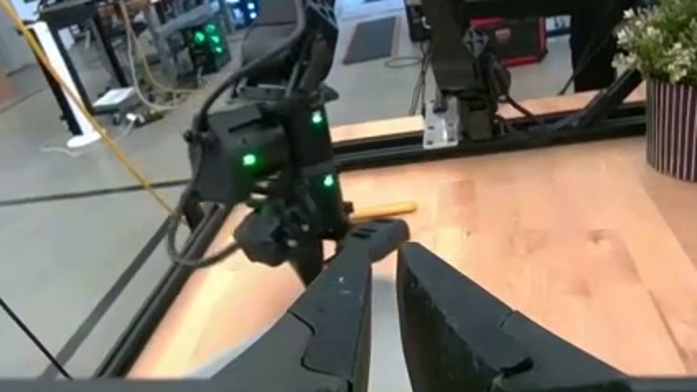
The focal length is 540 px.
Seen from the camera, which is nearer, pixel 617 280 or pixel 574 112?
pixel 617 280

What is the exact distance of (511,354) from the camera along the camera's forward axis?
6.2 centimetres

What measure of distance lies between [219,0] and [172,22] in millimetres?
706

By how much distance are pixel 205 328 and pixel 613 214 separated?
45.7cm

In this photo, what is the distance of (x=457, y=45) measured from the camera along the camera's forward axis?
67.2 centimetres

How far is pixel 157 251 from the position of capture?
2.484 meters

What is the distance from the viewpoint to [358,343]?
6.6cm

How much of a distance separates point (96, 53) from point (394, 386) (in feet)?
16.833

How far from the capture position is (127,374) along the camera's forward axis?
534mm

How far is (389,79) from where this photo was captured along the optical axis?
3709 mm

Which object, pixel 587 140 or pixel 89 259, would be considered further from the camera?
pixel 89 259

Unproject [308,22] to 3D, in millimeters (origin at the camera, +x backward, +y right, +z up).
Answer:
(-440, -33, 145)

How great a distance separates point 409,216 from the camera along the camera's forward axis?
2.199 ft

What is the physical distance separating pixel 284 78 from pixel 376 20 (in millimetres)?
5024

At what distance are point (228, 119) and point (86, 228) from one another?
2.767 metres

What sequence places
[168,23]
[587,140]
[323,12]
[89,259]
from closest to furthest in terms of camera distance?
[323,12] → [587,140] → [89,259] → [168,23]

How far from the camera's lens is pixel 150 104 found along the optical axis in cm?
443.4

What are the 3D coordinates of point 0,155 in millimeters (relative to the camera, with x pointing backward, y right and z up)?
(-4288, -2841, 330)

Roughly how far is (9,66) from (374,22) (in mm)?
4062

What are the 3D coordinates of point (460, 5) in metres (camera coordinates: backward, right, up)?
(-0.644, 0.137, 0.233)

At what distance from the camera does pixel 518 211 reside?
626 mm

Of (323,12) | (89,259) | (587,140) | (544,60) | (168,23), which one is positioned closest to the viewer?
(323,12)
